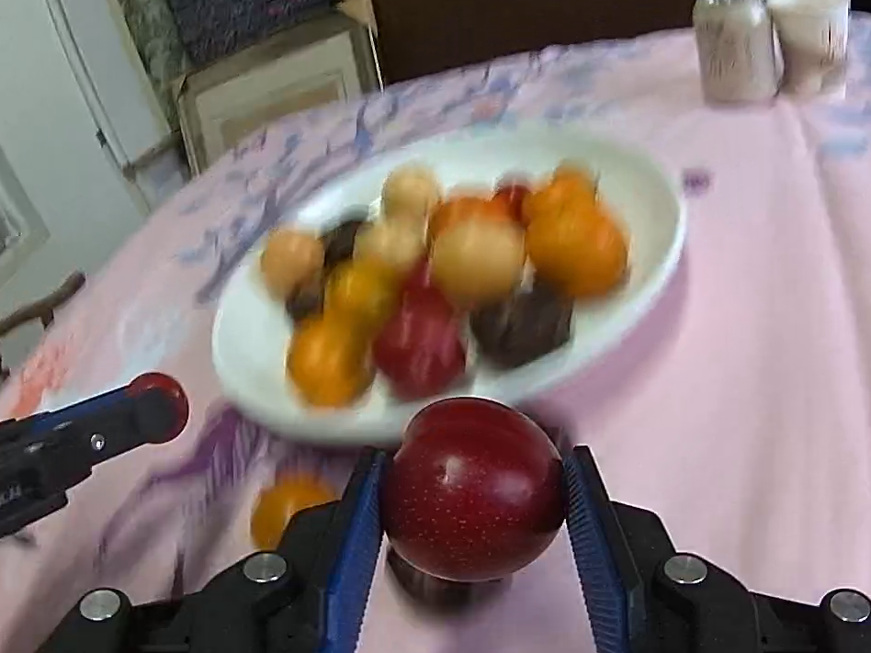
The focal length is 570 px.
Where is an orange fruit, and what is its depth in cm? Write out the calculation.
Location: (578, 245)
Edges: (532, 265), (625, 239)
Size in pixels = sqrt((625 - 532)**2 + (265 - 239)**2) = 97 px
Physical size ~ 4.3 cm
Distance = focal length * physical size / size in pixels = 570 * 4.3 / 97 = 25.3 cm
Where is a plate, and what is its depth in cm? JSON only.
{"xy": [252, 328], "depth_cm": 30.3}
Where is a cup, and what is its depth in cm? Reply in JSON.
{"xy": [808, 17], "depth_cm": 33.0}
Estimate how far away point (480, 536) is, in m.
0.103
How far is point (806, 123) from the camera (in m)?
0.348
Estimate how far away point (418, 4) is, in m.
1.108
